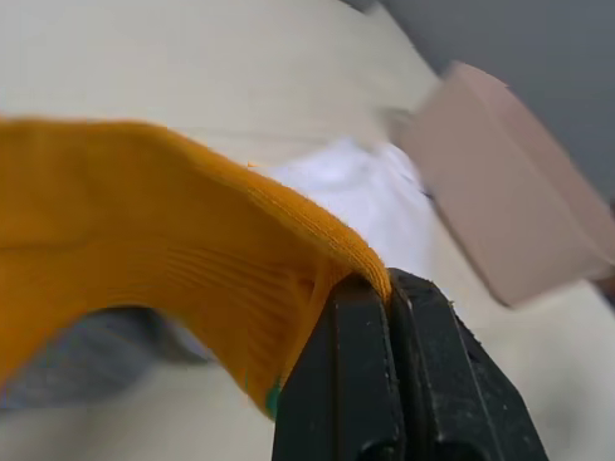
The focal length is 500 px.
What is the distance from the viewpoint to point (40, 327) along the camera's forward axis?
16.8cm

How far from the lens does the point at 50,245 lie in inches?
6.00

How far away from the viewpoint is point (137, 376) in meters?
0.204

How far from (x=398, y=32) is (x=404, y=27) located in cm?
3.4

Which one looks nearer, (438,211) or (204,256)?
(204,256)

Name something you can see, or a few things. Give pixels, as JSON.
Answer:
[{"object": "mustard-orange sock", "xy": [115, 240]}]

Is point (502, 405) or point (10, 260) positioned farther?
point (10, 260)

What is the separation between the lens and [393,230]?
382 millimetres

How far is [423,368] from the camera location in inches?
2.51

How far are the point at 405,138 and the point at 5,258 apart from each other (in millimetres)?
407

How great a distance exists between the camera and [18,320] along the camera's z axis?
163mm

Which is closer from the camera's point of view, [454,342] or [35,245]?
[454,342]

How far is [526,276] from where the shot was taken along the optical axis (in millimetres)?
428

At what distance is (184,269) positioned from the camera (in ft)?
0.437

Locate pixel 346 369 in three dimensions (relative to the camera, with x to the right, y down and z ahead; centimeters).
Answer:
(0.5, 1.8, 6.3)

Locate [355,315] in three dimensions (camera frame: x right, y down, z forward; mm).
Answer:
(7, 12, 72)

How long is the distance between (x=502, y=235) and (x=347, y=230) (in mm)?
389

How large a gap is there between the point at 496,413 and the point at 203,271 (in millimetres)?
85
